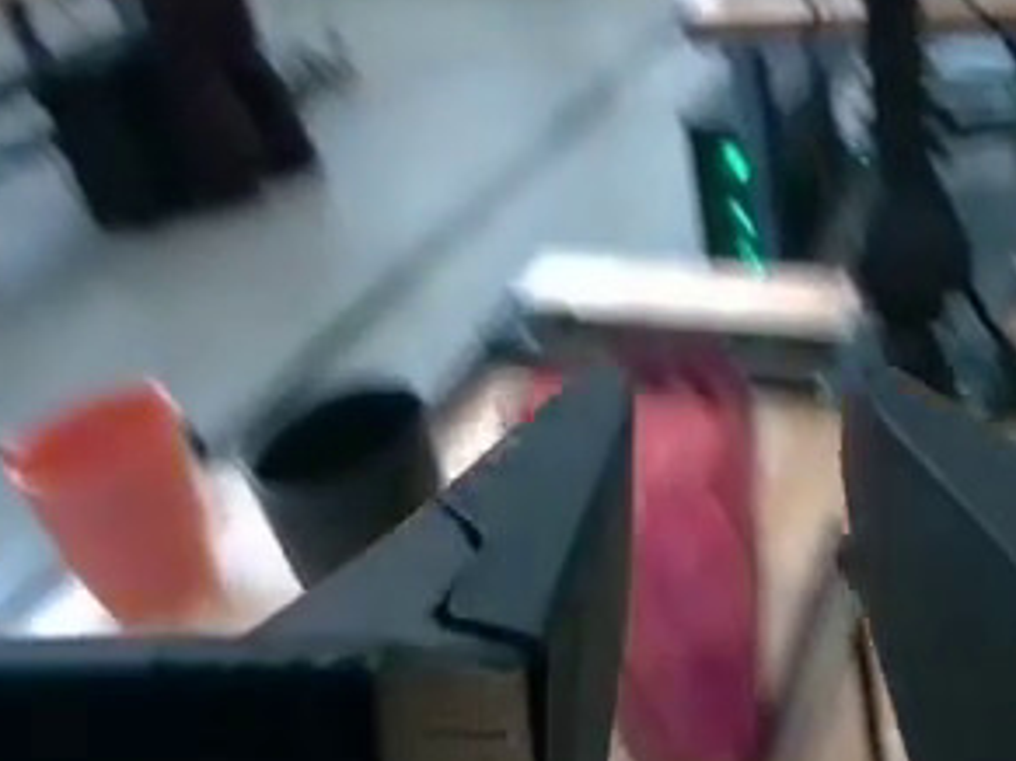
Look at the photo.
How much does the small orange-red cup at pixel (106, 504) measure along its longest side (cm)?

12.3

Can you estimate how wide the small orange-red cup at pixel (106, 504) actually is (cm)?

7.4

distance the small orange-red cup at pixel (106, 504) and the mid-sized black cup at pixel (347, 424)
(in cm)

12.8

